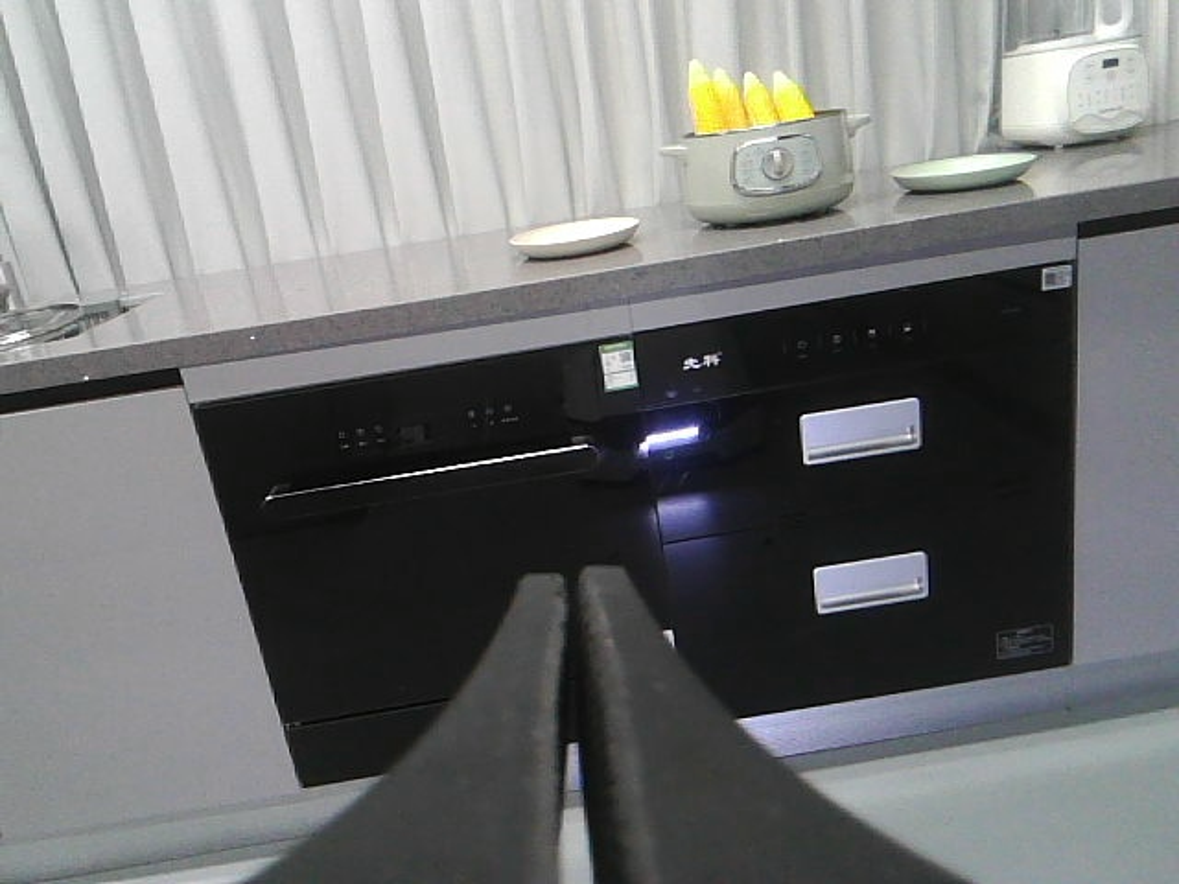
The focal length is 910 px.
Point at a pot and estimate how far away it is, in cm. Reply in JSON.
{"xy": [783, 170], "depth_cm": 124.3}
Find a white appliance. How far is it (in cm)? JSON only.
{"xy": [1074, 74], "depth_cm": 153.2}
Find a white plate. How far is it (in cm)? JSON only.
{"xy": [980, 170], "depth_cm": 128.8}
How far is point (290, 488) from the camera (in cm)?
124.5
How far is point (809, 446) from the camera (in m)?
1.251
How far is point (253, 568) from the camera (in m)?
1.274
